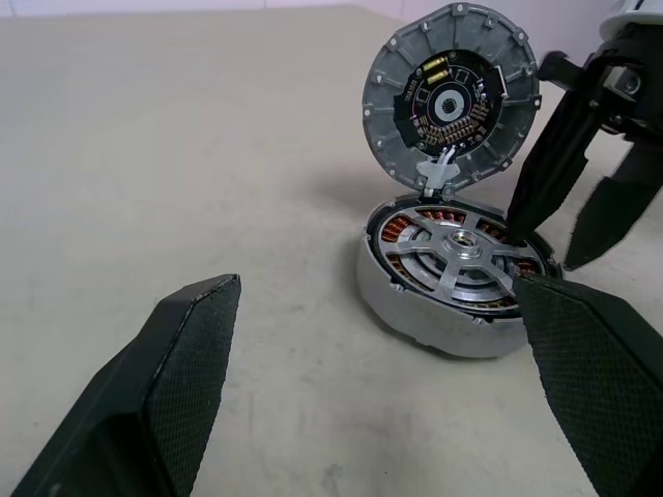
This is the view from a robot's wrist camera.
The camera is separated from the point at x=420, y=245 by 194mm.
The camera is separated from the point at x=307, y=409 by 155mm.
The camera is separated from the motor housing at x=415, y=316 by 175mm.
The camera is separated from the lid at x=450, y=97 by 202mm.
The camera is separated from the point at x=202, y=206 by 244mm.
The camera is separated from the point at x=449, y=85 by 198mm.
